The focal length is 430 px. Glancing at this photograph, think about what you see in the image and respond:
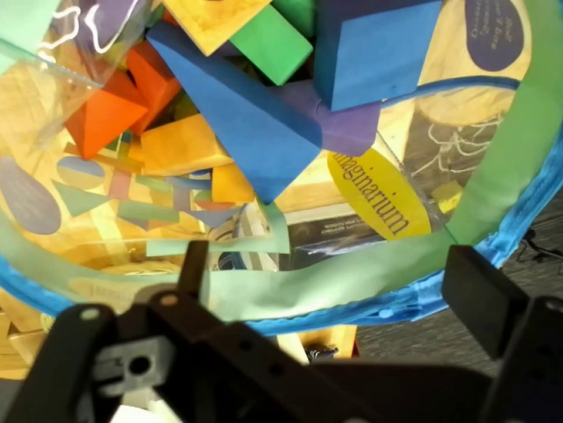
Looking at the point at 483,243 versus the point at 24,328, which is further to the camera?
the point at 24,328

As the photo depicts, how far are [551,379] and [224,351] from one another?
6.3cm

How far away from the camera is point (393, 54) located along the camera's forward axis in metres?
0.315

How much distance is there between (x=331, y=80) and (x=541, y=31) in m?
0.136

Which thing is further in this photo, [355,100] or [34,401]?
[355,100]

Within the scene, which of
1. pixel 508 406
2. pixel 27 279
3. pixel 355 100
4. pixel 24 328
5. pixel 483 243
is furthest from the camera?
pixel 24 328

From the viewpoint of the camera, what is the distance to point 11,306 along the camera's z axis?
0.604m

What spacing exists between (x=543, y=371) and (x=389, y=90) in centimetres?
28.2

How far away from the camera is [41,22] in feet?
0.596

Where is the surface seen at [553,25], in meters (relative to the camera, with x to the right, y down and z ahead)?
(0.125, -0.086, 0.208)

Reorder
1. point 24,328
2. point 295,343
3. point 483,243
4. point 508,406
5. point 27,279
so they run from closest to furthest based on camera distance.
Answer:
point 508,406 → point 27,279 → point 483,243 → point 24,328 → point 295,343

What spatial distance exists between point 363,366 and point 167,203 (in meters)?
0.302

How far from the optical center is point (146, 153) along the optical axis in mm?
357

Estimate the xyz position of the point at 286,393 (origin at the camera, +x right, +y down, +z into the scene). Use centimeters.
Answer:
(0.1, 3.2, 7.6)

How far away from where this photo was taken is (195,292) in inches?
4.77

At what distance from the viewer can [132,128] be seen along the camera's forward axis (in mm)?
347

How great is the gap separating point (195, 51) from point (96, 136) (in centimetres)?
10.8

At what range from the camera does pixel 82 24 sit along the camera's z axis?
27.2 cm

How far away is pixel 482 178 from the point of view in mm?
282

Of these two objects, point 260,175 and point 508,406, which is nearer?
point 508,406

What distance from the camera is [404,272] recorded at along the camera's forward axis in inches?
12.12

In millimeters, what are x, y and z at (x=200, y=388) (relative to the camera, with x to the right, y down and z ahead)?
(-18, 39, 93)

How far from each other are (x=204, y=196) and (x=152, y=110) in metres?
0.089
